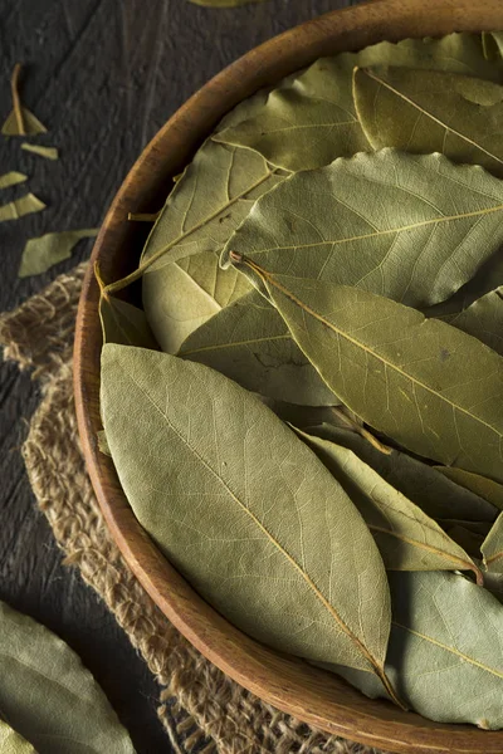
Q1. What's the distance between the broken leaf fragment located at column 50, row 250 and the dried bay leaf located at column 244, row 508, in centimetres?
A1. Looks like 9.2 cm.

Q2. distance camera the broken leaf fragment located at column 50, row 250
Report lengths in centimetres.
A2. Close to 30.5 cm.

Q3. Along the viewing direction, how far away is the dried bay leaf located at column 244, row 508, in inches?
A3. Its depth is about 9.3 in.

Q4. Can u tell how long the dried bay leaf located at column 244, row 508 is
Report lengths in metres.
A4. Best guess, 0.068 m.

